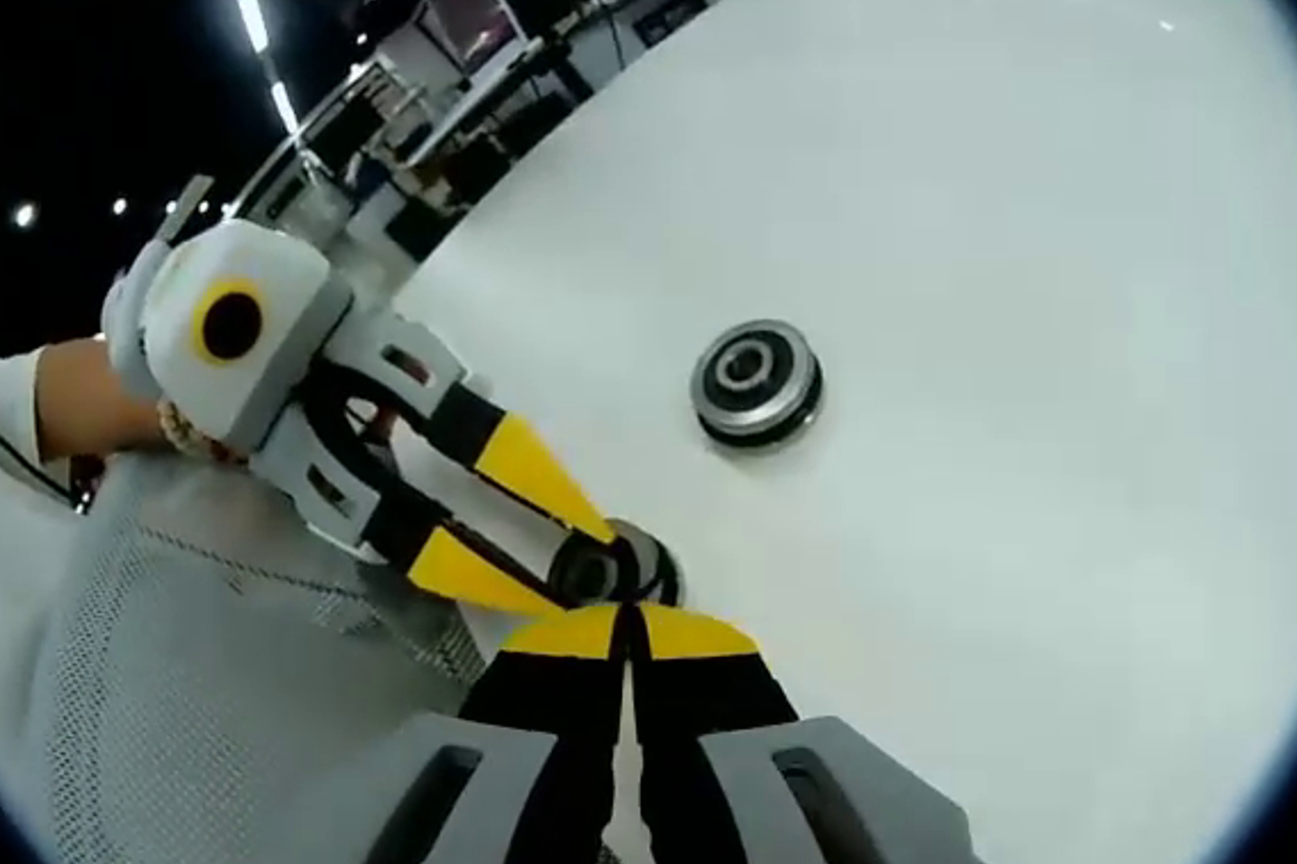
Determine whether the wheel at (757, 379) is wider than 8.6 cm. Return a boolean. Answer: False
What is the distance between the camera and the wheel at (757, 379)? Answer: About 14.2 cm
